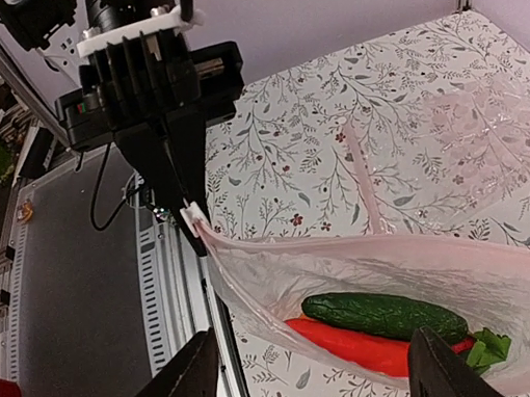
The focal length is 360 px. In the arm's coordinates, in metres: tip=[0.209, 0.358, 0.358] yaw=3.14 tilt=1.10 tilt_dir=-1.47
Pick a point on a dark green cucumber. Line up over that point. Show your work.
Dark green cucumber: pixel (393, 317)
Spot straight below the gripper: (372, 382)
Gap right in the image ≈ 0.030 m
Gap up in the image ≈ 0.056 m
Image right, in the arm's axes = (cos(yaw), sin(yaw)) = (cos(3.14), sin(3.14)) = (-1.000, 0.002)
Image up, in the arm's axes = (-sin(yaw), cos(yaw)) = (-0.002, -1.000)
Move = gap right × image right + gap up × image up = 0.030 × (-1.000, 0.002) + 0.056 × (-0.002, -1.000) = (-0.030, -0.056) m
New position = tip + move = (0.209, 0.358) + (-0.030, -0.056) = (0.179, 0.302) m
Length of the move = √((-0.030)² + (-0.056)²) = 0.064 m
Already lined up (within 0.02 m)? 0.064 ≥ 0.02, so no
